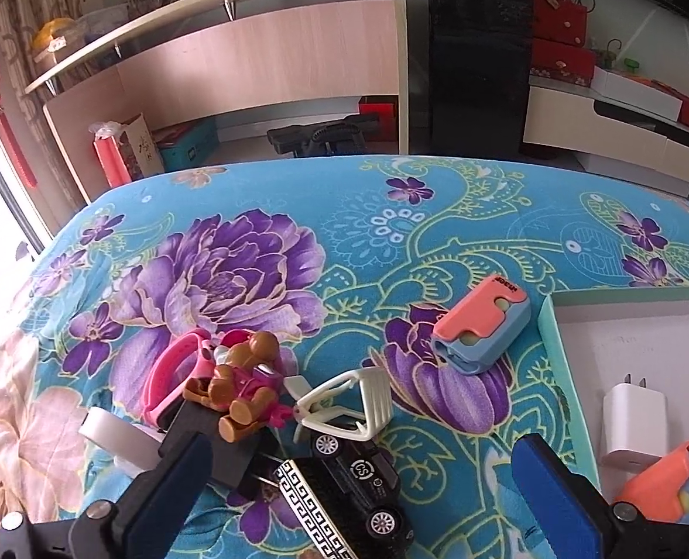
please estimate depth for the black toy car at column 360, row 474
Answer: 0.139 metres
Figure out whether the patterned bar at column 331, row 535 or the surface at column 508, row 420 is nearer the camera.
Answer: The patterned bar at column 331, row 535
With the surface at column 612, row 351 as zero, what's the depth of the surface at column 264, row 171?
Answer: 0.210 metres
Is the surface at column 195, row 85 further away from the camera than the surface at column 105, row 492?
Answer: Yep
Camera distance of the surface at column 439, row 111?
Answer: 1.107 metres
